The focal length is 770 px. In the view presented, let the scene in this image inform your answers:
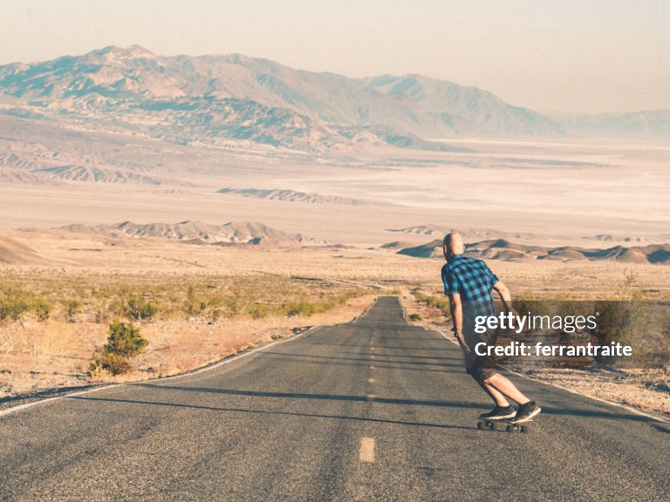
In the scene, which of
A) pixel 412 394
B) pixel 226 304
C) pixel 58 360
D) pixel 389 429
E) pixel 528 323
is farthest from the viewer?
pixel 226 304

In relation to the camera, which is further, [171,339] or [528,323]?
[528,323]

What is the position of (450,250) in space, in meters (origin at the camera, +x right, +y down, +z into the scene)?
(1.32, 0.00, 8.80)

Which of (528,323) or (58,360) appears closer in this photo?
(58,360)

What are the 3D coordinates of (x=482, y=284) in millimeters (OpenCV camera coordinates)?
(1665, 379, 8629)

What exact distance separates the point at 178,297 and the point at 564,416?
45.4 metres

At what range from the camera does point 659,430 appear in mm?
10029

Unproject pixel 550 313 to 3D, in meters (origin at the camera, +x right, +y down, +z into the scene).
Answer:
(9.33, 2.70, 32.97)

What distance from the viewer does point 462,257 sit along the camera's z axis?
888 centimetres

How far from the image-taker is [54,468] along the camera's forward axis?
23.4ft

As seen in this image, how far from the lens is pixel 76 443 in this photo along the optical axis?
8.17m

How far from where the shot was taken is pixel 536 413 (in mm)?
9146

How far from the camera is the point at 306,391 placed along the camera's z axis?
13.1 meters

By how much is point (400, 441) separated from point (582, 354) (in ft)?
56.0

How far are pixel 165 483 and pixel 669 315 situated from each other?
120 ft

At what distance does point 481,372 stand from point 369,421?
183cm

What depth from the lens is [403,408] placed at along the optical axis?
11198 millimetres

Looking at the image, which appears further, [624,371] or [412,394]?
[624,371]

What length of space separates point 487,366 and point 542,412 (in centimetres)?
292

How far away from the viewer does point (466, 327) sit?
8701 millimetres

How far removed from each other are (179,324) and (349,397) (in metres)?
23.4

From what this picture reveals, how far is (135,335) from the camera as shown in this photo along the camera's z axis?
2105 cm

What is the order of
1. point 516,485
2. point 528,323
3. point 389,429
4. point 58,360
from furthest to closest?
point 528,323
point 58,360
point 389,429
point 516,485
